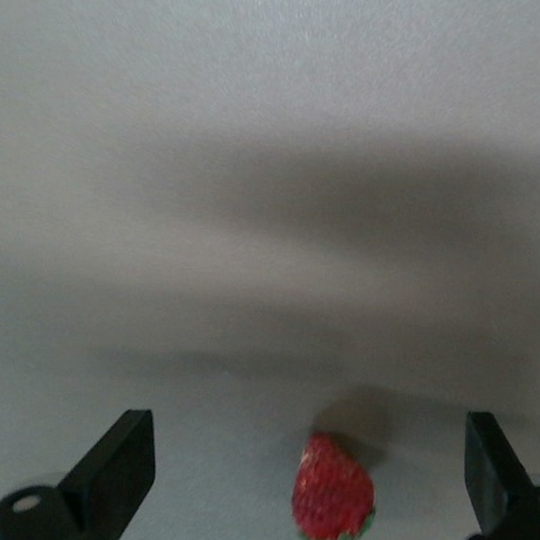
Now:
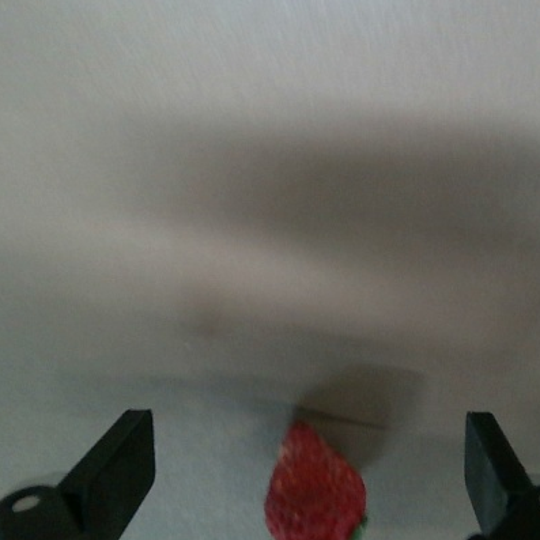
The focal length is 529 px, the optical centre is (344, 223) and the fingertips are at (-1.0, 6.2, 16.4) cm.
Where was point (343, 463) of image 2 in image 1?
[354, 464]
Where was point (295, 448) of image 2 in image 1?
[315, 453]
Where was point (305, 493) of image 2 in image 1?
[324, 490]
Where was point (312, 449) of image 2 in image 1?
[328, 454]
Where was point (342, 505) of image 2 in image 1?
[354, 498]
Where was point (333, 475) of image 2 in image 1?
[346, 474]
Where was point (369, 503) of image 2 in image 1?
[377, 497]
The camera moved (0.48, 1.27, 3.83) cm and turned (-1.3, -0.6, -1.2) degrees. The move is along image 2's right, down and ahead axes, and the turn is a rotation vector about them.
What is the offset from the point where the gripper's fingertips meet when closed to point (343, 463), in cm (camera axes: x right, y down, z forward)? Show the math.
Same point in image 1: (354, 464)
Lens distortion: small
Without the rotation = (354, 464) rotated by (1.3, 0.6, 1.2) degrees = (355, 450)
Parallax in y = 450 - 463 = -13 px
Pixels from centre = 450 - 223 = 227 px
Depth = (focal length · move down - pixels from centre · move ahead) / parallax = (529 · 1.27 - 227 · 3.83) / (-13) = (671.83 - 869.41) / (-13) = -197.58 / (-13) = 15.2 cm
Right of the camera = (x - centre x) · depth / focal length = (343 - 344) · 15.2 / 529 = 0.0 cm
Down from the camera = (y - centre y) · depth / focal length = (463 - 223) · 15.2 / 529 = 6.9 cm
From the fingertips = (right, down, depth) - fingertips = (0.0, 6.9, 15.2) - (-1.0, 6.2, 16.4) = (1.0, 0.7, -1.2) cm
Between the fingers? yes
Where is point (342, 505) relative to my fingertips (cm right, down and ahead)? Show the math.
Same point in image 1: (354, 498)
Lens distortion: small
Without the rotation = (354, 498) rotated by (1.3, 0.6, 1.2) degrees = (354, 483)
Parallax in y = 483 - 505 = -22 px
Pixels from centre = 483 - 223 = 260 px
Depth = (focal length · move down - pixels from centre · move ahead) / parallax = (529 · 1.27 - 260 · 3.83) / (-22) = (671.83 - 995.8) / (-22) = -323.97 / (-22) = 14.7 cm
Right of the camera = (x - centre x) · depth / focal length = (342 - 344) · 14.7 / 529 = -0.1 cm
Down from the camera = (y - centre y) · depth / focal length = (505 - 223) · 14.7 / 529 = 7.8 cm
From the fingertips = (right, down, depth) - fingertips = (-0.1, 7.8, 14.7) - (-1.0, 6.2, 16.4) = (0.9, 1.6, -1.7) cm
Between the fingers? maybe
